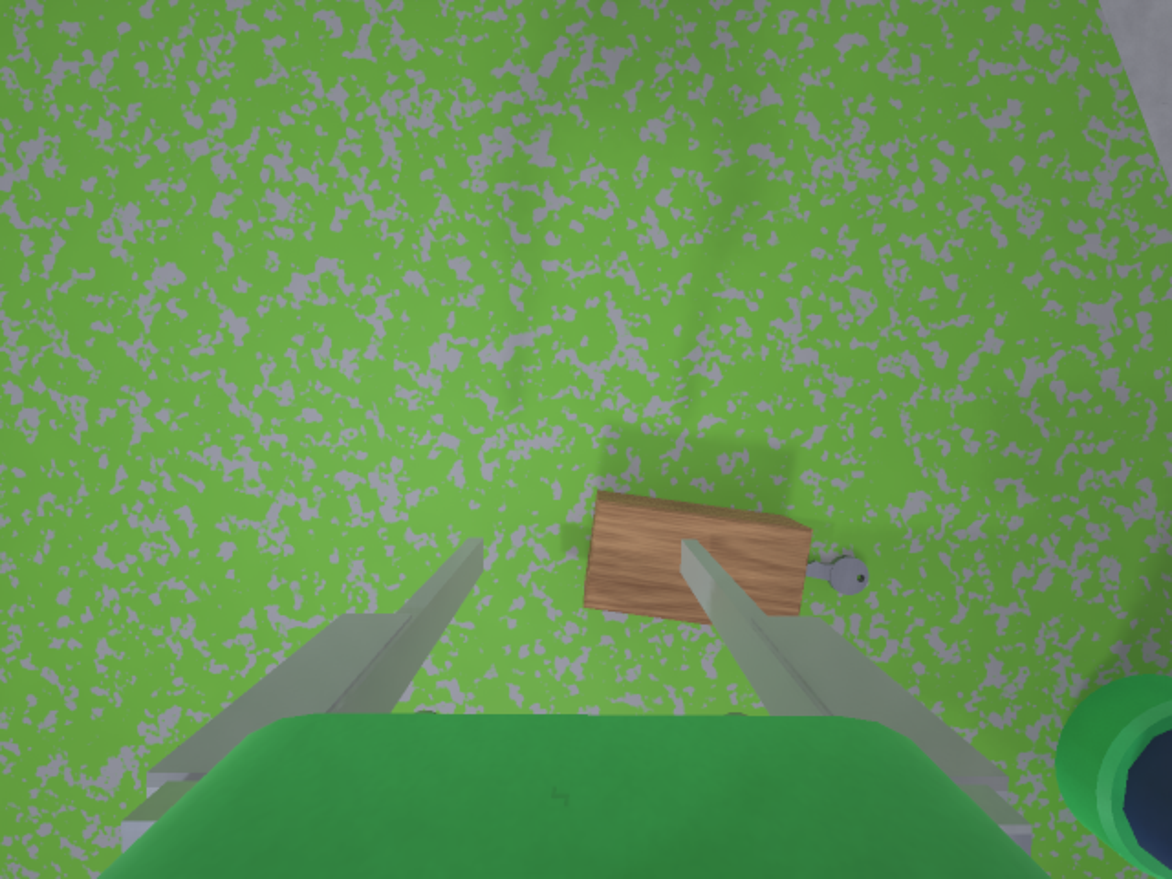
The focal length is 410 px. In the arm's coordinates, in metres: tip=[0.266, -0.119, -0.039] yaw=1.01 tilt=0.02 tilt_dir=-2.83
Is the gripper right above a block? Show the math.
Block: at (652, 555)
Where the gripper would land: (584, 523)
Error right in the image: about 0.030 m
Error up in the image: about -0.006 m
Image right, in the arm's axes = (cos(yaw), sin(yaw)) = (cos(1.01), sin(1.01)) = (0.532, 0.847)
Image up, in the arm's axes = (-sin(yaw), cos(yaw)) = (-0.847, 0.532)
Move = error right * image right + error up * image up = 0.030 * (0.532, 0.847) + (-0.006) * (-0.847, 0.532) = (0.021, 0.022) m
Goal = tip + move = (0.266, -0.119) + (0.021, 0.022) = (0.287, -0.097) m
Length of the move = sqrt(0.021^2 + 0.022^2) = 0.030 m
Lined up (within 0.02 m)? 0.030 >= 0.02, so no
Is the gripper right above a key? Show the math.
Key: at (841, 574)
Where the gripper would land: (584, 523)
Error right in the image: about 0.127 m
Error up in the image: about -0.023 m
Image right, in the arm's axes = (cos(yaw), sin(yaw)) = (cos(1.01), sin(1.01)) = (0.532, 0.847)
Image up, in the arm's axes = (-sin(yaw), cos(yaw)) = (-0.847, 0.532)
Move = error right * image right + error up * image up = 0.127 * (0.532, 0.847) + (-0.023) * (-0.847, 0.532) = (0.087, 0.095) m
Goal = tip + move = (0.266, -0.119) + (0.087, 0.095) = (0.353, -0.024) m
Length of the move = sqrt(0.087^2 + 0.095^2) = 0.129 m
Lined up (within 0.02 m)? 0.129 >= 0.02, so no
